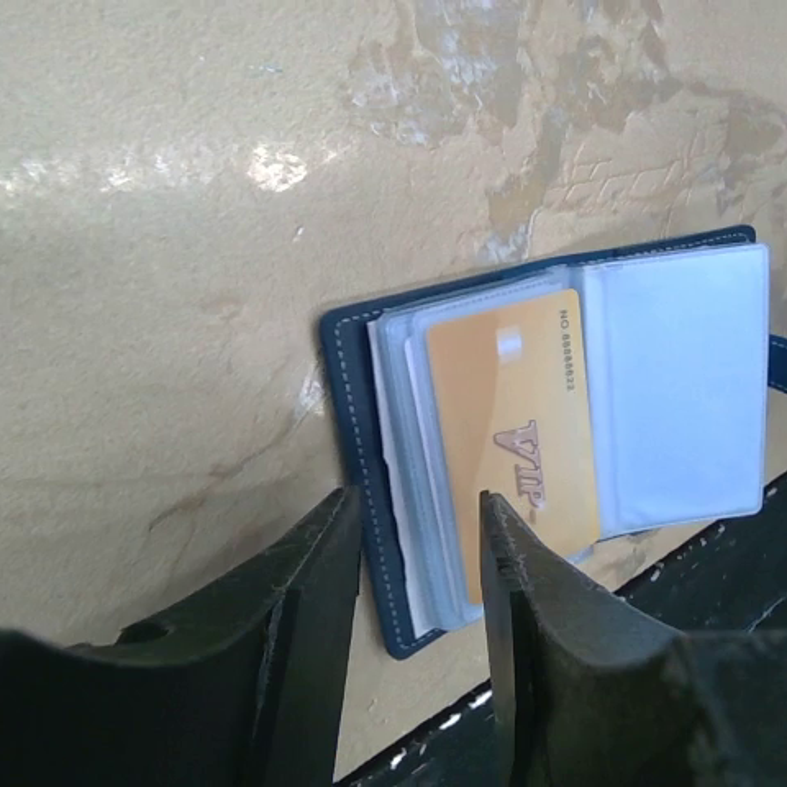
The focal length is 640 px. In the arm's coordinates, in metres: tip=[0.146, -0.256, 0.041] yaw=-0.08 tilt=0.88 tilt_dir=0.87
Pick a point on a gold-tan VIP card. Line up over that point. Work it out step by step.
Gold-tan VIP card: pixel (510, 361)
Spot straight below the gripper: (364, 477)
Gap right in the image ≈ 0.042 m
Gap up in the image ≈ 0.029 m
Image right, in the arm's axes = (cos(yaw), sin(yaw)) = (cos(-0.08), sin(-0.08)) = (0.997, -0.080)
Image up, in the arm's axes = (-sin(yaw), cos(yaw)) = (0.080, 0.997)
Move = gap right × image right + gap up × image up = 0.042 × (0.997, -0.080) + 0.029 × (0.080, 0.997) = (0.044, 0.026) m
Goal = tip + move = (0.146, -0.256) + (0.044, 0.026) = (0.190, -0.230) m
Length of the move = √(0.044² + 0.026²) = 0.051 m
Lined up to begin with (within 0.02 m)? 0.051 ≥ 0.02, so no
